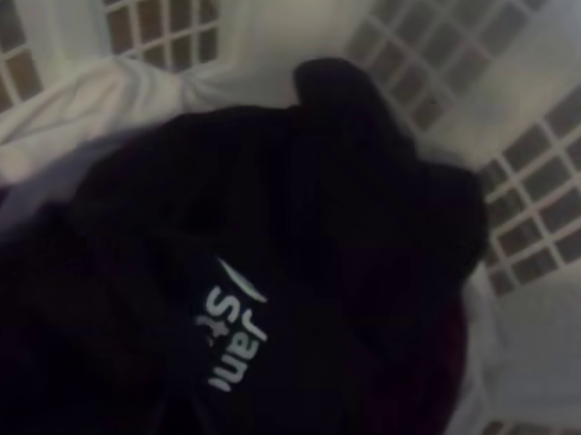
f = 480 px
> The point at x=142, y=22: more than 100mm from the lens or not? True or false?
true
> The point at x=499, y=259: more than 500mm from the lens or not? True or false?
false
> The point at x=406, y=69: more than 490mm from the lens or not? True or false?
false
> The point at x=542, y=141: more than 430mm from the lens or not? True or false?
false
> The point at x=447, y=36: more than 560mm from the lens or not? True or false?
false
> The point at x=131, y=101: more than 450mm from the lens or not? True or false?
false
